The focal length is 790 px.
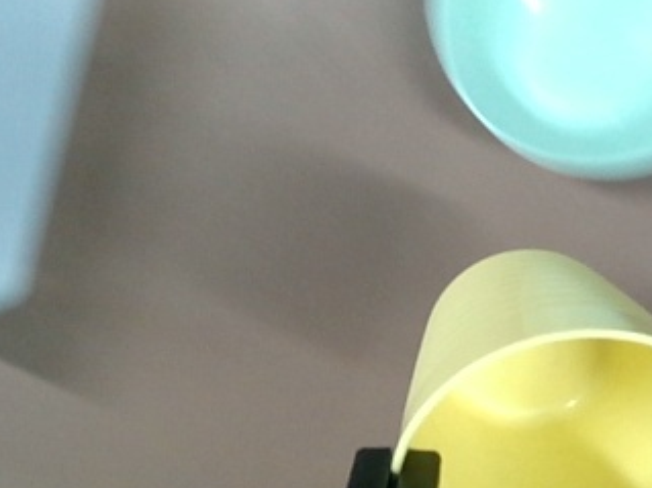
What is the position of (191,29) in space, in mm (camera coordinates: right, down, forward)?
(-59, -96, 362)

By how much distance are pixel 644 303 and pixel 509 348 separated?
0.199 metres

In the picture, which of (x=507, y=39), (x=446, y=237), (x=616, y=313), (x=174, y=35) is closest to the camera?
(x=616, y=313)

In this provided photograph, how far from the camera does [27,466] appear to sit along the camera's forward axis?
426mm

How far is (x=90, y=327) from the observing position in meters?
0.402

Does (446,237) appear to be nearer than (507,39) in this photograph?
No

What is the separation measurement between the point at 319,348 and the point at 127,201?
113mm

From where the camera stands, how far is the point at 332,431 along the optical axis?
37.0 centimetres

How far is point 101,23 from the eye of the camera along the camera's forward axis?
37.6 centimetres

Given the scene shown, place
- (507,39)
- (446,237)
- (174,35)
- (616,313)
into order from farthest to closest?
(174,35)
(446,237)
(507,39)
(616,313)

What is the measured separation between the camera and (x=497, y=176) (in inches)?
12.93

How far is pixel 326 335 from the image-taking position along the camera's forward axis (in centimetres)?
36.4

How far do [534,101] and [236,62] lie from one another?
133 millimetres

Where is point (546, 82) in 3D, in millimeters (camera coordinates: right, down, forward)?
(90, -66, 312)

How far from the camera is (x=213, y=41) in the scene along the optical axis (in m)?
0.359

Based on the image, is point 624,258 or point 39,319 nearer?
point 624,258

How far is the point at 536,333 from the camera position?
0.144m

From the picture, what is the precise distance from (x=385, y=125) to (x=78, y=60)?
14.8cm

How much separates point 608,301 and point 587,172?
13.7 centimetres

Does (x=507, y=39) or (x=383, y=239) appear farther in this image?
(x=383, y=239)

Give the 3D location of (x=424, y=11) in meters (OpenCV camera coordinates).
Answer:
(0.041, -0.098, 0.327)

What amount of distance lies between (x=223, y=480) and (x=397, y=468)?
0.258 m

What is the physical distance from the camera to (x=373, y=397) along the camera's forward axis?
14.22 inches
